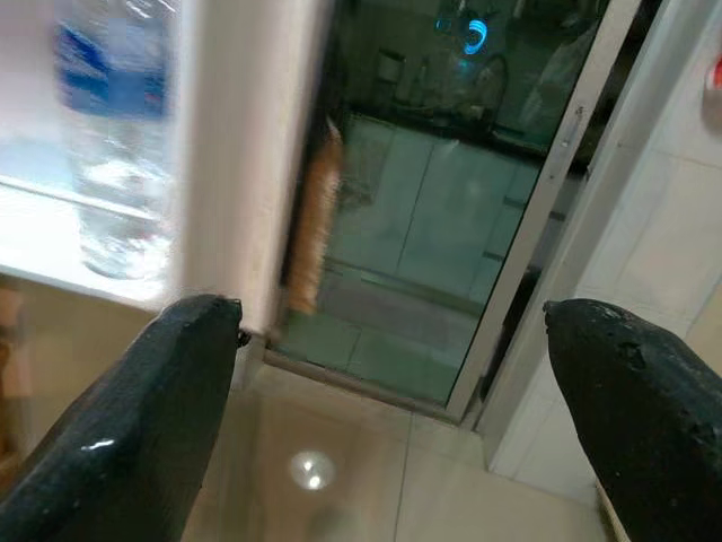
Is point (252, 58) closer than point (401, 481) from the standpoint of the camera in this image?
Yes

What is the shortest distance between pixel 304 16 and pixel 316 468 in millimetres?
919

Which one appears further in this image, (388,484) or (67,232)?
(388,484)

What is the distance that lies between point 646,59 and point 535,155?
0.24 metres

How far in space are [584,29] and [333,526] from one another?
103.7cm

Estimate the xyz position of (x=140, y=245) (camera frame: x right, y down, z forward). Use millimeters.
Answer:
(-125, -12, 257)

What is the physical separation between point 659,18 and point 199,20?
850mm

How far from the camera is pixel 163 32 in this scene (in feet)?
0.68

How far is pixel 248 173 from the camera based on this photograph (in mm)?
250

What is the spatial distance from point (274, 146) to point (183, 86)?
0.06 metres

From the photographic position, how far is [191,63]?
0.20m

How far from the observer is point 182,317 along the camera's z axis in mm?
77

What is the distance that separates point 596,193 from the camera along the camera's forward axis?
33.69 inches

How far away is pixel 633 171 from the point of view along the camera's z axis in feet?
2.57

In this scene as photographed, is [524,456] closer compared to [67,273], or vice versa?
[67,273]

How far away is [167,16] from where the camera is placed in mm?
205

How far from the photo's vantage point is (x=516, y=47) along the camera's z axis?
0.86m

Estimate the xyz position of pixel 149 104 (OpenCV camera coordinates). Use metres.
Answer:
(-0.103, -0.080, 0.221)

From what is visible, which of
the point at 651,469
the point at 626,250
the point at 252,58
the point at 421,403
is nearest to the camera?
the point at 651,469

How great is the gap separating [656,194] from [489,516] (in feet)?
2.32

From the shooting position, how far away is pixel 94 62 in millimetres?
215

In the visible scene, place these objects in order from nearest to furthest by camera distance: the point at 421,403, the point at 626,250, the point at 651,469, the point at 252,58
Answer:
the point at 651,469 → the point at 252,58 → the point at 626,250 → the point at 421,403

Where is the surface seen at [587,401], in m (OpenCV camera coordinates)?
(0.041, 0.024, 0.080)
